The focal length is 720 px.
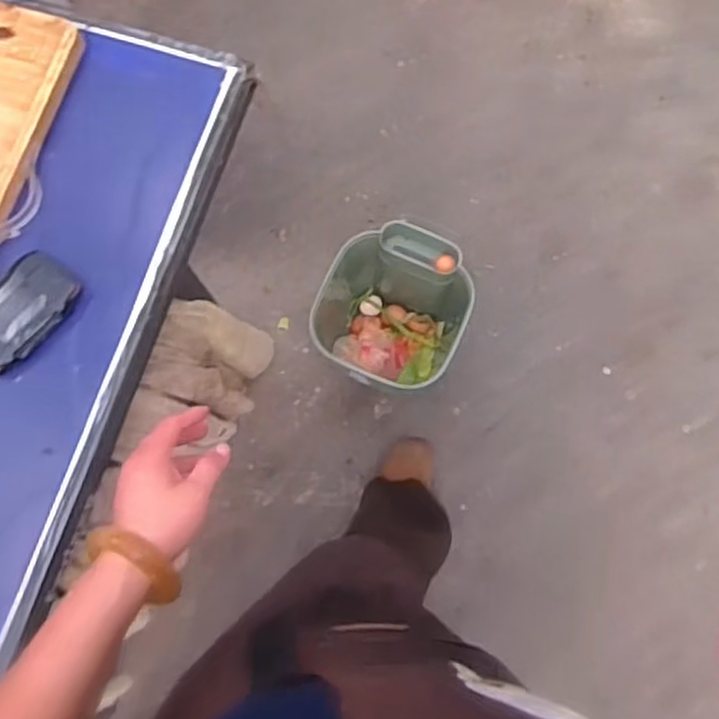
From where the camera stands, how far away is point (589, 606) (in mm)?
1436

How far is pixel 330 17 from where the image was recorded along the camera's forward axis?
174.5cm

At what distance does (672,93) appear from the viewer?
1.622 metres

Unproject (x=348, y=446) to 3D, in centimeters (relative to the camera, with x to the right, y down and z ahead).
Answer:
(-2.1, 17.7, 150.4)

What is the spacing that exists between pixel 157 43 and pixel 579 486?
1.121 m

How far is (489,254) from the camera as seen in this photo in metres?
1.558

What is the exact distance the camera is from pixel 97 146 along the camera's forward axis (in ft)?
2.645

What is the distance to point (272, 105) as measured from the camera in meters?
1.726

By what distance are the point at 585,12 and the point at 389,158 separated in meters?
0.621

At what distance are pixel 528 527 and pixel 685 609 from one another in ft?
1.085

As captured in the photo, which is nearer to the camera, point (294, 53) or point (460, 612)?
point (460, 612)

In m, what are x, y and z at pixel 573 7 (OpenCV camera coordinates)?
(0.521, -0.856, 1.680)

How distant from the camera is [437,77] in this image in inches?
65.26

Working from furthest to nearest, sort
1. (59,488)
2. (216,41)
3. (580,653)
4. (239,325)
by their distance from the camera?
(216,41), (580,653), (239,325), (59,488)

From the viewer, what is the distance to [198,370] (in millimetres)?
1140

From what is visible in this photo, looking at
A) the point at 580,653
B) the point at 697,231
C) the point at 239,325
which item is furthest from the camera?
the point at 697,231

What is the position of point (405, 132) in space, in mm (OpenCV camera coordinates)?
(106, -523, 1628)

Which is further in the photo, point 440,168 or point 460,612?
point 440,168

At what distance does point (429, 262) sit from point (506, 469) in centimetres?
46.6

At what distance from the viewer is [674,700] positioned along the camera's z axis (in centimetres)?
138.7

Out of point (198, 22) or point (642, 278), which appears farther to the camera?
point (198, 22)

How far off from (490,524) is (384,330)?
44.3cm

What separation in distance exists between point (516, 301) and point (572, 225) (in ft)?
0.735
